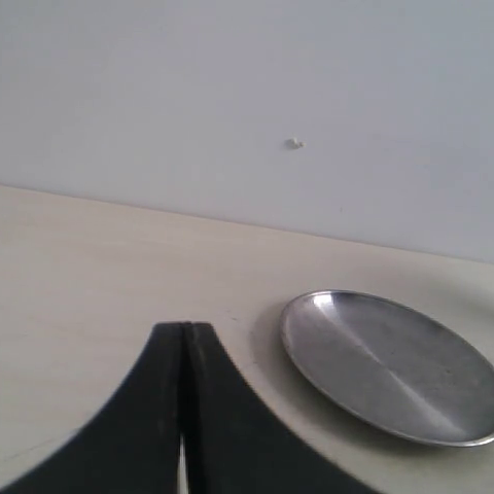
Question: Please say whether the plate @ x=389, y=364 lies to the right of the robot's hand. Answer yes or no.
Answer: Yes.

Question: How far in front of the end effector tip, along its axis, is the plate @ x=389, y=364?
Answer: About 29.9cm along the axis.

